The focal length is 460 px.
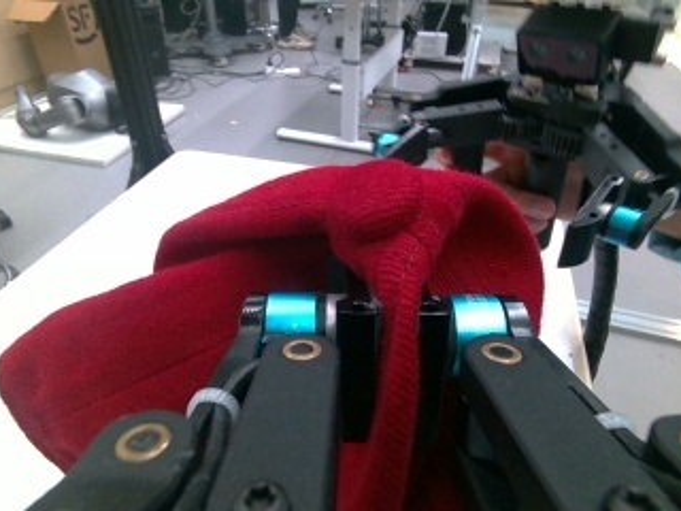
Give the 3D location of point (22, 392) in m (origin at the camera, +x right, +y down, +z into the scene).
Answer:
(-0.088, 0.038, 0.124)

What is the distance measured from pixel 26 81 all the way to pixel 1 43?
0.767 ft

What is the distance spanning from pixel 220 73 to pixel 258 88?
1.367 ft

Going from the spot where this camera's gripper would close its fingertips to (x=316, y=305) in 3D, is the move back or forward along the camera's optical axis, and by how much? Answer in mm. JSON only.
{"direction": "back", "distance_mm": 26}

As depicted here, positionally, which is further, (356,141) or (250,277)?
(356,141)

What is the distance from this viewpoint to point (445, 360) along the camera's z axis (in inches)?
3.40

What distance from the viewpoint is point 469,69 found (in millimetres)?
2213

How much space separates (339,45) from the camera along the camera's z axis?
11.741 ft

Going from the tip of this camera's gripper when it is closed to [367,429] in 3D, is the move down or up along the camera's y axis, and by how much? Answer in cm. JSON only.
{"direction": "down", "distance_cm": 2.5}

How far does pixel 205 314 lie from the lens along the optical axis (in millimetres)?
118

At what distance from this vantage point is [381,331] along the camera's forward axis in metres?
0.08

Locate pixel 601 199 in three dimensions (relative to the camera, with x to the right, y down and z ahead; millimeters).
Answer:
(109, -24, 196)

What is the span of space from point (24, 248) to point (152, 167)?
1.875ft

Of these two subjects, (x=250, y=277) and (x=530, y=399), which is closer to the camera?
(x=530, y=399)

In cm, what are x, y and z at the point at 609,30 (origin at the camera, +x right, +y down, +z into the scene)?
(12.1, -10.1, 21.0)

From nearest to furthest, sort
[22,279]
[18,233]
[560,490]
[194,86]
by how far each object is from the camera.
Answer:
[560,490]
[22,279]
[18,233]
[194,86]

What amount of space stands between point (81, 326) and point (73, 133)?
255.0 cm

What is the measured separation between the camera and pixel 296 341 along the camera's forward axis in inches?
2.94

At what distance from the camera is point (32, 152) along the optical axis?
2.10 metres

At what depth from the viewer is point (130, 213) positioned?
603 mm

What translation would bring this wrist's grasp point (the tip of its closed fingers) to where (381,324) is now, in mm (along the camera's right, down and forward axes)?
(1, 5, -30)

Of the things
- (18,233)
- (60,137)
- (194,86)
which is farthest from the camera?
(194,86)

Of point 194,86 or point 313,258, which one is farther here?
point 194,86

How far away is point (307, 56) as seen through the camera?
11.377ft

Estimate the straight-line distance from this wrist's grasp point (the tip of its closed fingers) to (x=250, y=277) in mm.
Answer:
31

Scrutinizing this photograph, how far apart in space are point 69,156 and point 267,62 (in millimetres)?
1730

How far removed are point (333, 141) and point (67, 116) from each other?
1.28 metres
